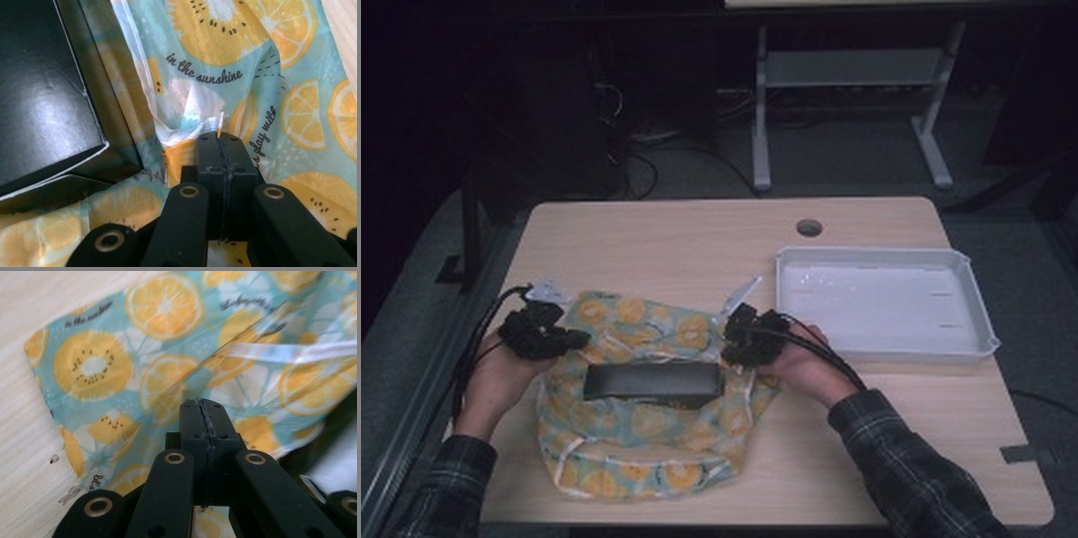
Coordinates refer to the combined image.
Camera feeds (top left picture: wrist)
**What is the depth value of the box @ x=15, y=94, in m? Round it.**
0.08 meters

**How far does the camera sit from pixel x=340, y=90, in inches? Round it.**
4 inches

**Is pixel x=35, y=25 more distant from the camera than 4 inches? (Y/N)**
N

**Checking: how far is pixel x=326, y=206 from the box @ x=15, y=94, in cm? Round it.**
12 centimeters

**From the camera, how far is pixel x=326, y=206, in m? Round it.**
0.10 meters

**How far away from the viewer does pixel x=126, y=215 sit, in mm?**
111 millimeters

